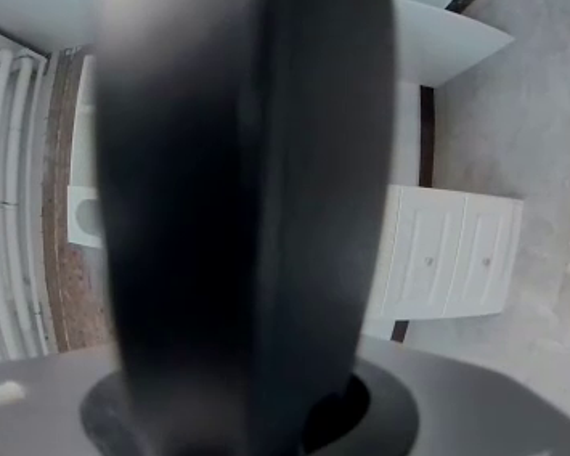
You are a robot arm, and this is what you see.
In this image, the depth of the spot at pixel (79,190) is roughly 35 inches.
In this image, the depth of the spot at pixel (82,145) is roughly 36 inches.
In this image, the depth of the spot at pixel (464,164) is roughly 37 inches.
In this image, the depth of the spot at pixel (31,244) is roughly 44 inches.
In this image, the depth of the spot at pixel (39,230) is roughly 47 inches.
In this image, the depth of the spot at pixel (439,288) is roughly 26 inches.
